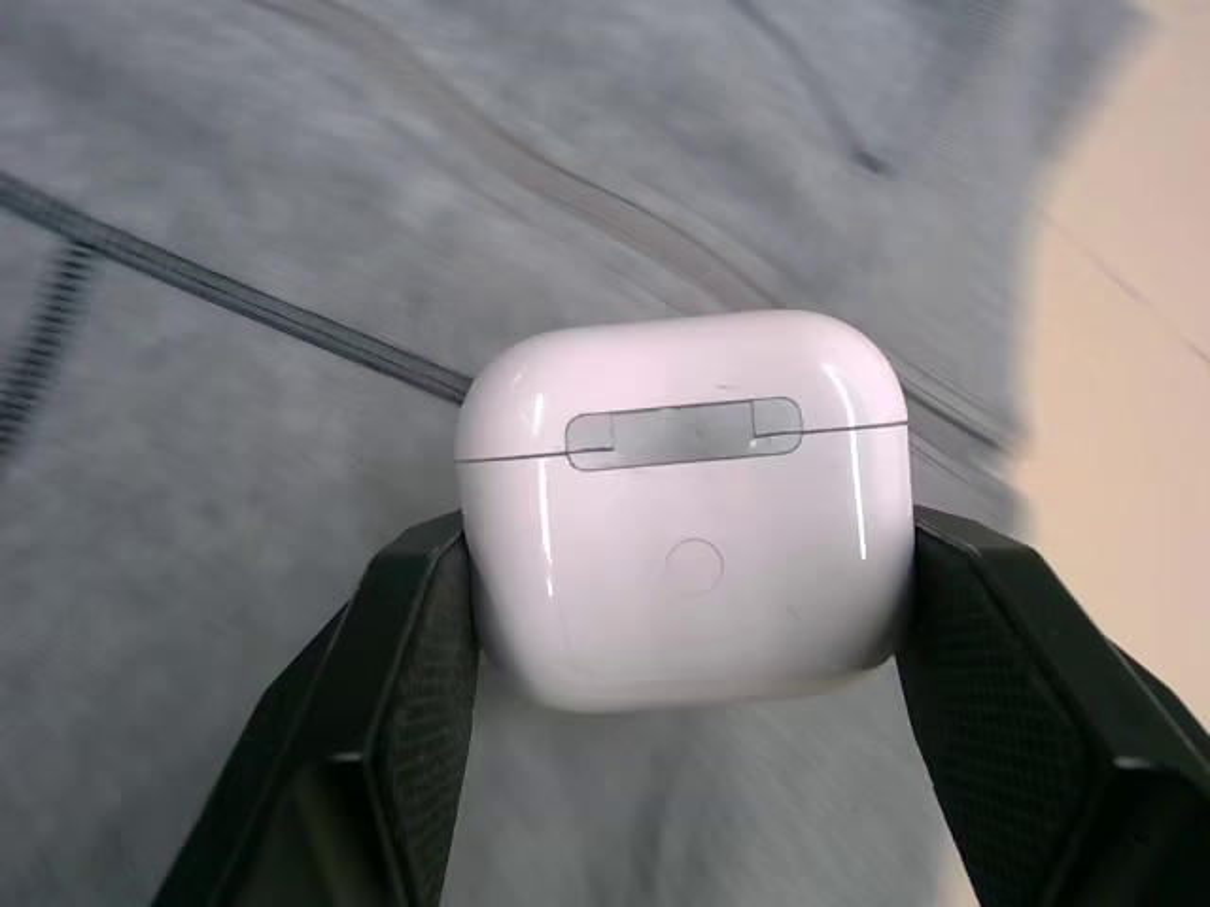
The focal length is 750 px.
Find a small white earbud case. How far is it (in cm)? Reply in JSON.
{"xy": [687, 486], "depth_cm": 8.3}
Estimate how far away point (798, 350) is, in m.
0.086
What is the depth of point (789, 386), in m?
0.084
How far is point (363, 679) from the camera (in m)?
0.063
